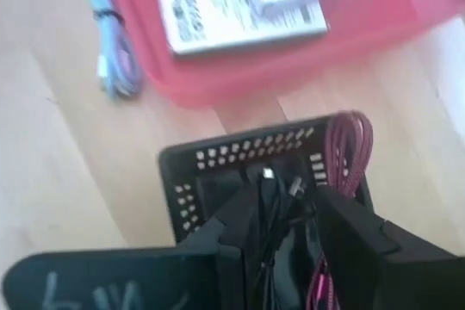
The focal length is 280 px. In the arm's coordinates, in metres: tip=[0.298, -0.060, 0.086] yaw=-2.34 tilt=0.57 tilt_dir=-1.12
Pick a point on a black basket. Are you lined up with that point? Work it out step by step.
Black basket: at (229, 151)
Going straight down, the gripper lands at: (248, 202)
Error right in the picture ~ -0.018 m
Error up in the picture ~ 0.029 m
Picture right, in the arm's axes = (cos(yaw), sin(yaw)) = (cos(-2.34), sin(-2.34)) = (-0.696, -0.718)
Picture up, in the arm's axes = (-sin(yaw), cos(yaw)) = (0.718, -0.696)
Move = error right * picture right + error up * picture up = -0.018 * (-0.696, -0.718) + 0.029 * (0.718, -0.696) = (0.033, -0.007) m
New position = tip + move = (0.298, -0.060) + (0.033, -0.007) = (0.331, -0.067) m
Length of the move = sqrt(0.033**2 + (-0.007)**2) = 0.034 m
Lined up (within 0.02 m)? 0.034 >= 0.02, so no
